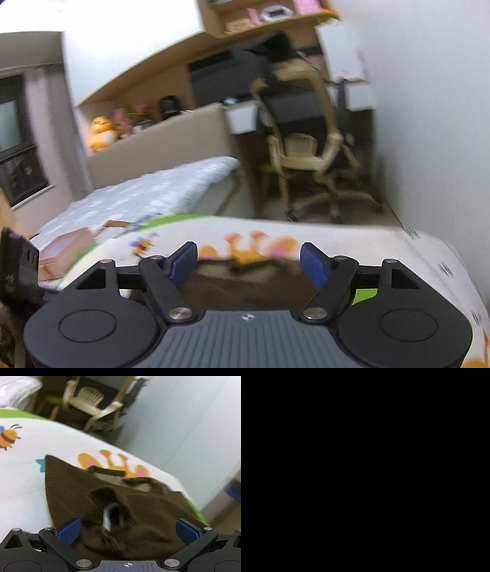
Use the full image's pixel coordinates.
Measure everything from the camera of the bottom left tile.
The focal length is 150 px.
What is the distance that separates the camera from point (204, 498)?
694 mm

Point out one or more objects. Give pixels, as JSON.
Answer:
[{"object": "brown sweater", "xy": [106, 503]}]

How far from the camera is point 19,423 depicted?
0.25 m

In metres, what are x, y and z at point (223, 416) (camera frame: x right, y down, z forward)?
(0.554, -0.325, 0.629)

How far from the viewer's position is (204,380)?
2.364ft

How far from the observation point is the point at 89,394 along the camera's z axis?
953 millimetres

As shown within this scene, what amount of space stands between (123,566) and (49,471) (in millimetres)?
141

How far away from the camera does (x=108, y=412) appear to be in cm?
95.7

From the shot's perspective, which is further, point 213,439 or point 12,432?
point 213,439

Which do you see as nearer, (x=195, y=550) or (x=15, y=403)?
(x=195, y=550)

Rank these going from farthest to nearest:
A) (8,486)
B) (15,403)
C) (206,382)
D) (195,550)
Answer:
1. (206,382)
2. (15,403)
3. (8,486)
4. (195,550)

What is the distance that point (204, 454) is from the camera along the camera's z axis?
2.378 ft

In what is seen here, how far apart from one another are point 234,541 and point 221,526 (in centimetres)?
122.5

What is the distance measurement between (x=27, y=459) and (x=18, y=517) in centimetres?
10.5

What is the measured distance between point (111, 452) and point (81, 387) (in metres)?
0.90

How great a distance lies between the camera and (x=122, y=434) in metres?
1.45

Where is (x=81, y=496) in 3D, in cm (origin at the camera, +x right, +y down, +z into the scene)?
(-4.2, 2.4, 15.6)

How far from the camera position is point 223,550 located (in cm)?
5.6
